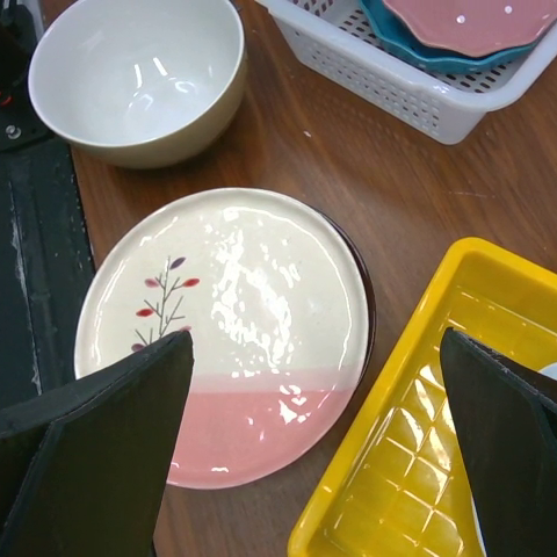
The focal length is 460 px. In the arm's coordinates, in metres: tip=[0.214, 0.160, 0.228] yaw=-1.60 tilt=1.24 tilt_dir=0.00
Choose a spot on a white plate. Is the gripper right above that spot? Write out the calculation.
White plate: pixel (246, 267)
Going straight down, the gripper lands at: (336, 396)
Error right in the picture ≈ -0.064 m
Error up in the picture ≈ 0.092 m
Picture right, in the arm's axes = (cos(yaw), sin(yaw)) = (cos(-1.60), sin(-1.60)) = (-0.029, -1.000)
Picture up, in the arm's axes = (-sin(yaw), cos(yaw)) = (1.000, -0.029)
Move = error right · picture right + error up · picture up = -0.064 · (-0.029, -1.000) + 0.092 · (1.000, -0.029) = (0.094, 0.061) m
Target = tip + move = (0.214, 0.160) + (0.094, 0.061) = (0.308, 0.221) m
Distance to move = √(0.094² + 0.061²) = 0.112 m
Lined up (within 0.02 m)? 0.112 ≥ 0.02, so no
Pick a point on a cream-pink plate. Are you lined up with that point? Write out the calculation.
Cream-pink plate: pixel (470, 28)
Going straight down, the gripper lands at: (336, 396)
Error right in the picture ≈ 0.127 m
Error up in the picture ≈ 0.340 m
Picture right, in the arm's axes = (cos(yaw), sin(yaw)) = (cos(-1.60), sin(-1.60)) = (-0.029, -1.000)
Picture up, in the arm's axes = (-sin(yaw), cos(yaw)) = (1.000, -0.029)
Move = error right · picture right + error up · picture up = 0.127 · (-0.029, -1.000) + 0.340 · (1.000, -0.029) = (0.336, -0.137) m
Target = tip + move = (0.214, 0.160) + (0.336, -0.137) = (0.550, 0.023) m
Distance to move = √(0.336² + (-0.137)²) = 0.363 m
Lined up (within 0.02 m)? 0.363 ≥ 0.02, so no
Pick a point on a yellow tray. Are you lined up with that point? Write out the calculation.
Yellow tray: pixel (391, 498)
Going straight down, the gripper lands at: (336, 396)
Error right in the picture ≈ 0.035 m
Error up in the picture ≈ -0.062 m
Picture right, in the arm's axes = (cos(yaw), sin(yaw)) = (cos(-1.60), sin(-1.60)) = (-0.029, -1.000)
Picture up, in the arm's axes = (-sin(yaw), cos(yaw)) = (1.000, -0.029)
Move = error right · picture right + error up · picture up = 0.035 · (-0.029, -1.000) + (-0.062) · (1.000, -0.029) = (-0.063, -0.033) m
Target = tip + move = (0.214, 0.160) + (-0.063, -0.033) = (0.151, 0.127) m
Distance to move = √((-0.063)² + (-0.033)²) = 0.071 m
Lined up (within 0.02 m)? 0.071 ≥ 0.02, so no
